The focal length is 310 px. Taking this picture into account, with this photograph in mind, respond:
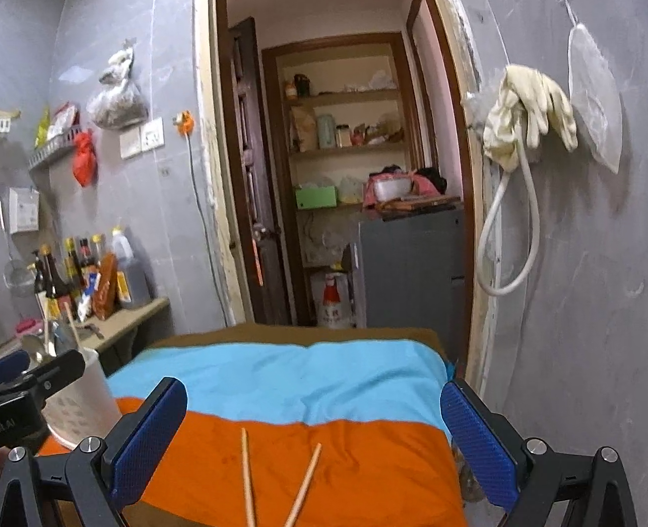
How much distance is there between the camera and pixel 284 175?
1.87m

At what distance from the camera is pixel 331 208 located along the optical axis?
2.01 meters

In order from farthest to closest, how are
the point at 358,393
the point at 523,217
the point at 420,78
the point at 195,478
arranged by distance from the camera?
the point at 420,78, the point at 523,217, the point at 358,393, the point at 195,478

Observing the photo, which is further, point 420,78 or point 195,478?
point 420,78

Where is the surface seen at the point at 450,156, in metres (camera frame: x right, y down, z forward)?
(0.666, -0.571, 1.441)

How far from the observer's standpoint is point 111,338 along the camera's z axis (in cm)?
60.0

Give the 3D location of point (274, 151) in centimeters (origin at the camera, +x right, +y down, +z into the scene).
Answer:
(-29.4, -68.8, 176.5)

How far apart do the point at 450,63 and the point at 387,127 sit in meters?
1.29

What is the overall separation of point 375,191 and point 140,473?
58.32 inches

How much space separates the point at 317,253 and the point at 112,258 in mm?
1473

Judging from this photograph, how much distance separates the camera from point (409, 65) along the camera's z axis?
1698mm

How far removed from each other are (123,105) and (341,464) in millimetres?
983

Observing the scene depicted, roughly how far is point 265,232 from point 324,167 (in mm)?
814

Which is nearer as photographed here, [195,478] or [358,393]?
[195,478]

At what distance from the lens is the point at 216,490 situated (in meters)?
0.22

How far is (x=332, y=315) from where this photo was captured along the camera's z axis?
178.8 cm

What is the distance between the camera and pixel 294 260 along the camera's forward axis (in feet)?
6.68

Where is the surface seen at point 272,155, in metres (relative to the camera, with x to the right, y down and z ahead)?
(-0.292, -0.627, 1.673)

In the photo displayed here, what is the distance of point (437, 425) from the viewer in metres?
0.30

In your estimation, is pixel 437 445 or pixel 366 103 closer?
pixel 437 445

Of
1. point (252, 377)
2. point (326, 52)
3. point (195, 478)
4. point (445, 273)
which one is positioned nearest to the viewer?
point (195, 478)

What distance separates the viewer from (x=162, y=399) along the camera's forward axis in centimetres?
8.3

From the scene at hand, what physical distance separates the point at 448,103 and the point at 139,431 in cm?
162.2
